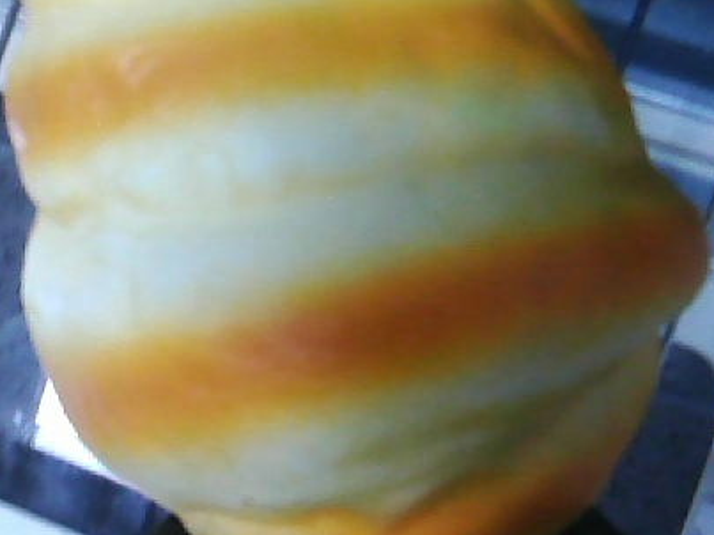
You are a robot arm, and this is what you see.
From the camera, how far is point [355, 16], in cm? 7.2
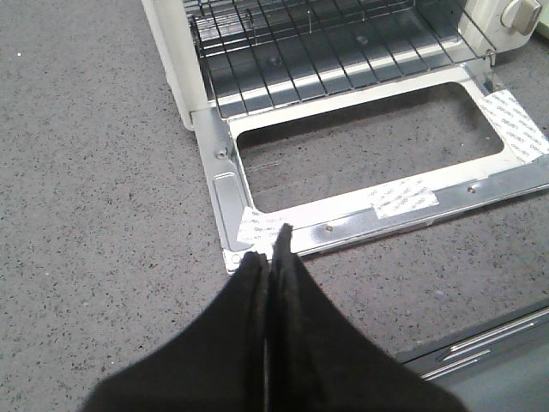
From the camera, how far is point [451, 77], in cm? 39.9
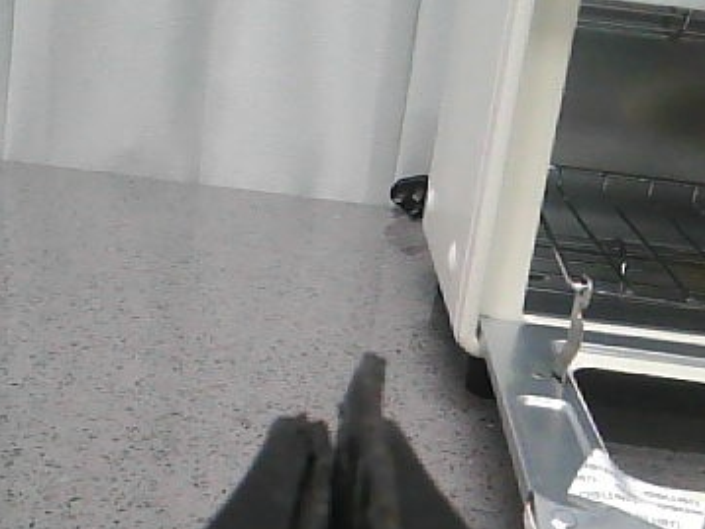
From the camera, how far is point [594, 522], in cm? 27.0
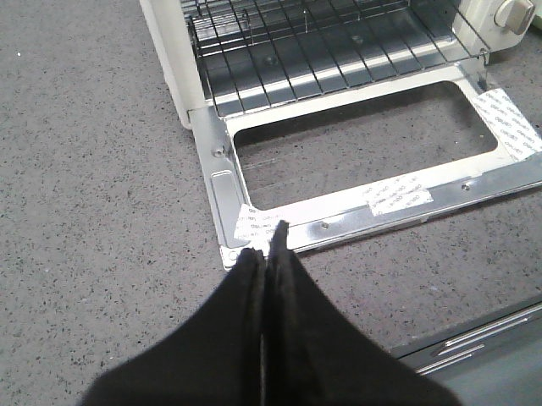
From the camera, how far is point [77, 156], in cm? 41.7
